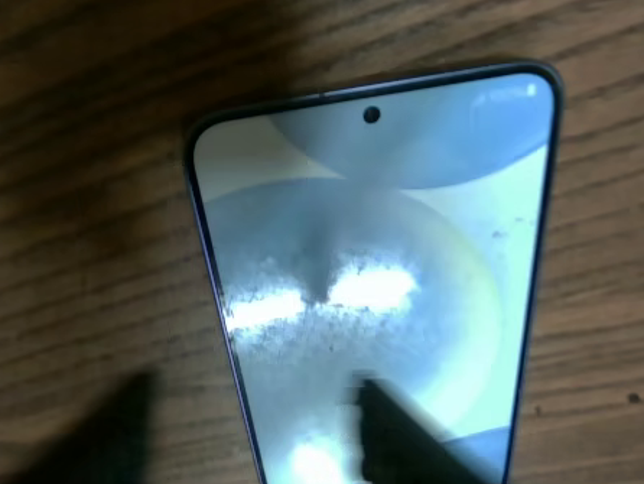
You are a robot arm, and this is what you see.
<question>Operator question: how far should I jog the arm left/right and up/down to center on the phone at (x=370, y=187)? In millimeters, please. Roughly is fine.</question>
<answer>right: 24 / up: 37</answer>
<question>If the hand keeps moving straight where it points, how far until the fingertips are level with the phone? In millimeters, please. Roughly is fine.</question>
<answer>22</answer>
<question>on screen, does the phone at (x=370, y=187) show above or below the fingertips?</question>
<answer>above</answer>
